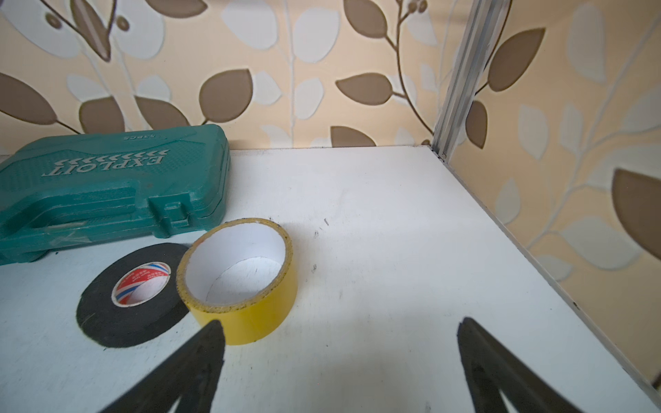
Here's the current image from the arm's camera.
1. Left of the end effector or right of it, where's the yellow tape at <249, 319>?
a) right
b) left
b
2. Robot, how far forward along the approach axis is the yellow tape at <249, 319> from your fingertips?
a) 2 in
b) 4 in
a
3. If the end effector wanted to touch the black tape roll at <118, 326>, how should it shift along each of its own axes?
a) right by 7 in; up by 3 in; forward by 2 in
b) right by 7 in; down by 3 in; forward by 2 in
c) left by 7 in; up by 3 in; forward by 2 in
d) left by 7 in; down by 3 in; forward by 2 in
d
